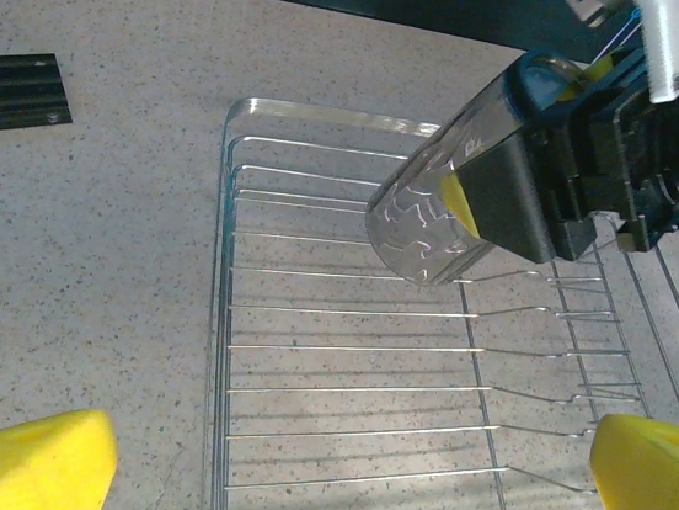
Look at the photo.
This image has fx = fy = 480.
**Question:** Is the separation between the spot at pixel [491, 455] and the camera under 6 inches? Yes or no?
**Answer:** No

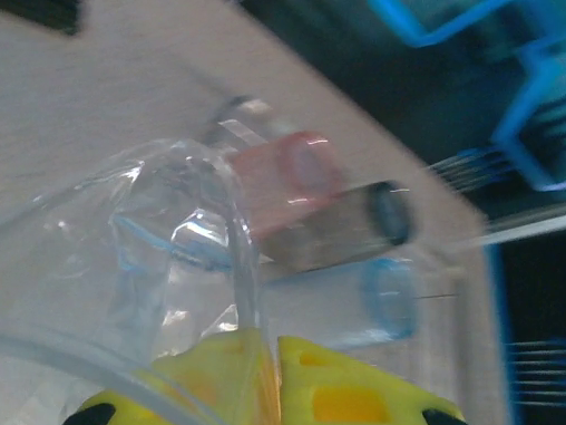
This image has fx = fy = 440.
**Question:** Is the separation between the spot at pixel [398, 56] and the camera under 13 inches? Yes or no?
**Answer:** No

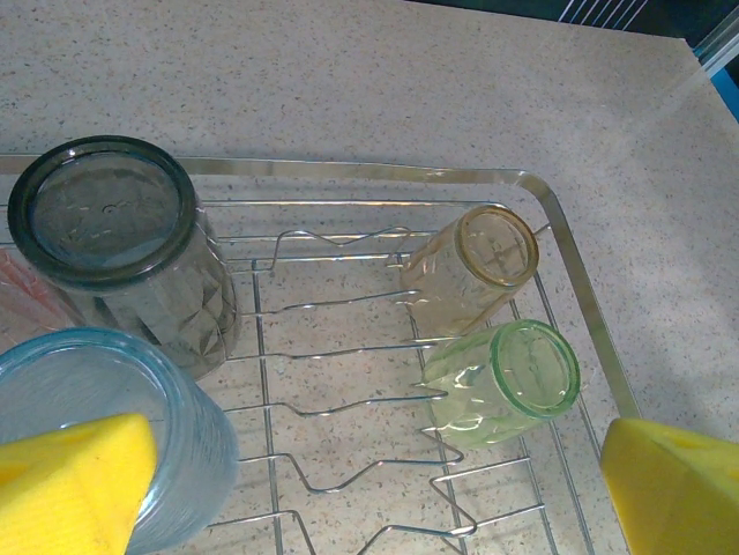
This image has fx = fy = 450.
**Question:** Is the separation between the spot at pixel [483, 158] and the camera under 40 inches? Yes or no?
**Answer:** Yes

